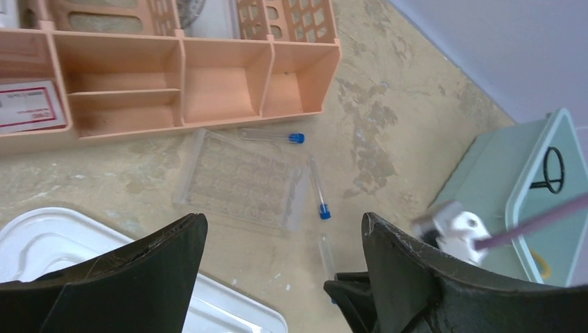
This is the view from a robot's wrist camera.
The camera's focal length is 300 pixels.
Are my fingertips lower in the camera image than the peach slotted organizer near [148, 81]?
yes
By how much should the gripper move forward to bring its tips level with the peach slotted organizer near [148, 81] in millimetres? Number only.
171
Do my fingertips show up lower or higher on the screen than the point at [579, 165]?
lower
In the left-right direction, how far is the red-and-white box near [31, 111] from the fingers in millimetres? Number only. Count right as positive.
-202
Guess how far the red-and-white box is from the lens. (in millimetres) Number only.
232
